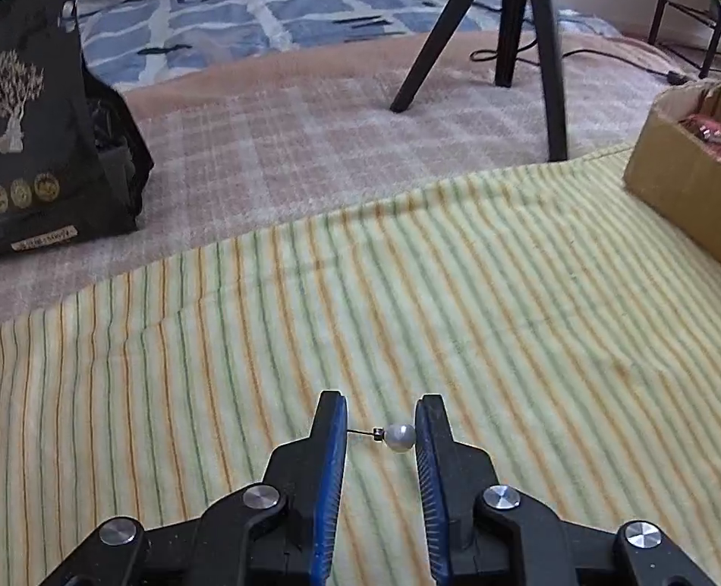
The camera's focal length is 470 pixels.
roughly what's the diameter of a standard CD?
About 12 cm
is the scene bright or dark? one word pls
Bright
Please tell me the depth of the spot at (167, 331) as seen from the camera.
19.5cm
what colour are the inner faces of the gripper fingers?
The inner faces of the fingers are blue.
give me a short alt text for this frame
Gripper holding a pearl-like stud over striped fabric
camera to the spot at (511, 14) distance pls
30.3cm
